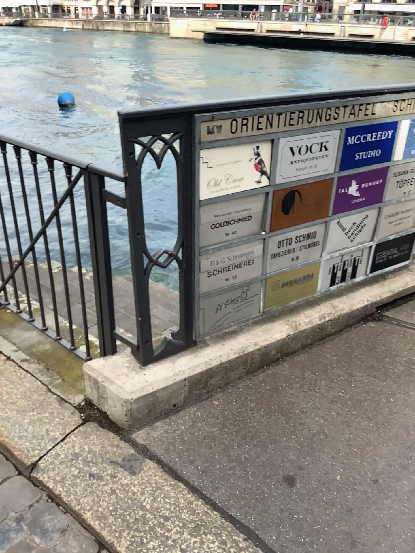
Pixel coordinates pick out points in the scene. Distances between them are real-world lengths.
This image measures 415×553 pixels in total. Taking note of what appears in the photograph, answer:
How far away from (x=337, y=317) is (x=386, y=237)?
49 cm

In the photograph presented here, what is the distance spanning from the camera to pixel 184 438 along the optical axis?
181 cm

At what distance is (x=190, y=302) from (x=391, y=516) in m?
1.02

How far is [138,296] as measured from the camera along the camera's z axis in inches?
69.9

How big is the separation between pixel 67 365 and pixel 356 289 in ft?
4.93

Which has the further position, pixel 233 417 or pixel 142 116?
pixel 233 417

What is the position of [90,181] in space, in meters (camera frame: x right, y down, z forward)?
(-0.42, -0.32, 1.67)

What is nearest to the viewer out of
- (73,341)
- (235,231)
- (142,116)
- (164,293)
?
(142,116)

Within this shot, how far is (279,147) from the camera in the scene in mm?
1733

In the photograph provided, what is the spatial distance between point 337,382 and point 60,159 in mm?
1491

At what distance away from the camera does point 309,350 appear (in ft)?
7.38

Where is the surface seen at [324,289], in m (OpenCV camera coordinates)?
(0.57, 0.09, 2.26)

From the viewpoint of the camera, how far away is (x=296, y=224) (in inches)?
77.4

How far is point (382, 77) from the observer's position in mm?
1929

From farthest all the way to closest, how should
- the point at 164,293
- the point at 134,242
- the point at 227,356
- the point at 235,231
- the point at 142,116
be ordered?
1. the point at 164,293
2. the point at 227,356
3. the point at 235,231
4. the point at 134,242
5. the point at 142,116

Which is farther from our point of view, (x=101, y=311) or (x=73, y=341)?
(x=73, y=341)

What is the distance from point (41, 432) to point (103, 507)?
0.45 metres

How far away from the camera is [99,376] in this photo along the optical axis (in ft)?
6.27

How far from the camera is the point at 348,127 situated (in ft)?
6.16

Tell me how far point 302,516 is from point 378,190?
1.42 metres

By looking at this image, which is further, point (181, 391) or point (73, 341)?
point (73, 341)

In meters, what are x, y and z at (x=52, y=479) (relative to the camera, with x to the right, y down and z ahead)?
(-0.57, 0.77, 1.70)

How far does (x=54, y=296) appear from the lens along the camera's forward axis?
2479 millimetres
